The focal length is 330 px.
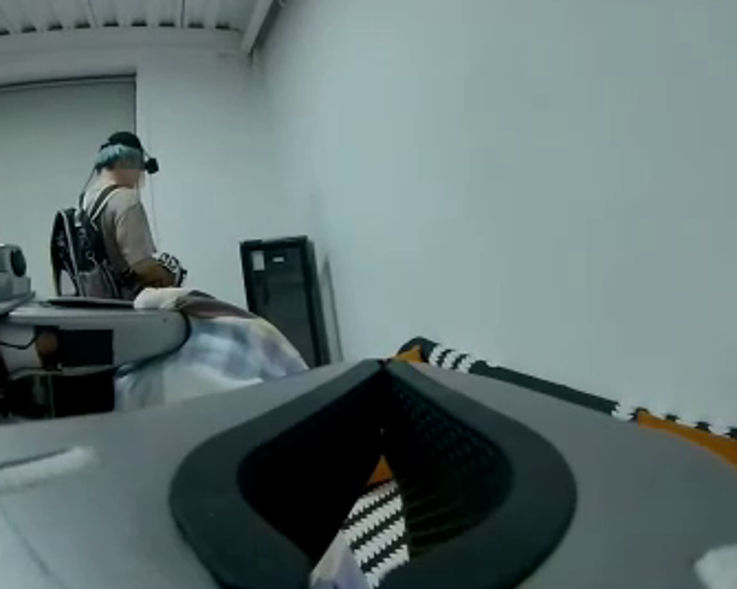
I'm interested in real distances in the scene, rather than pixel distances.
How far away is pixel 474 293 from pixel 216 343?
85.5 cm

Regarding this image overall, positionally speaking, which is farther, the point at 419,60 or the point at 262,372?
the point at 419,60

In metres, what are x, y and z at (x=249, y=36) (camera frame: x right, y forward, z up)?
(-1.003, 2.057, 1.992)

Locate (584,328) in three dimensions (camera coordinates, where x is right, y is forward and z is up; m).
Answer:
(0.481, 0.679, -0.096)

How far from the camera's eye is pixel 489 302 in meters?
0.91

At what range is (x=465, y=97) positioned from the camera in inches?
30.68

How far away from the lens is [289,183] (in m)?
2.15

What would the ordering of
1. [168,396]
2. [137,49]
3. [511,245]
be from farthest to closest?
[137,49] → [511,245] → [168,396]

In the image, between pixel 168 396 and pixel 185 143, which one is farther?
pixel 185 143

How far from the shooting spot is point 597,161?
21.47 inches

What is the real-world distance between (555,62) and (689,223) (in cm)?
43.5

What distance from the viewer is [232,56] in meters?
2.27

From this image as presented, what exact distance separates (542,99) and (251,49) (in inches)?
110.15

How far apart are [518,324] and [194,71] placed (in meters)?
2.98

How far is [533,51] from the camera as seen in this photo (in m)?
0.57

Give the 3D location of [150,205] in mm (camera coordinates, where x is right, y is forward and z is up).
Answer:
(-1695, 2271, 609)

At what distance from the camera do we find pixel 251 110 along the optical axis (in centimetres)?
241.0

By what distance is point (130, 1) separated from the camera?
151.7cm

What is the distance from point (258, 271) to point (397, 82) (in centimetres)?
126.2

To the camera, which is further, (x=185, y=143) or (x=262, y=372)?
(x=185, y=143)

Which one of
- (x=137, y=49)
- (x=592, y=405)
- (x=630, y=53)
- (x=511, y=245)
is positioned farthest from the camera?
(x=137, y=49)

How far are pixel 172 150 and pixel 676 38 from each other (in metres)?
2.94

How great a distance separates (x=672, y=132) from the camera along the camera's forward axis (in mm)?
402
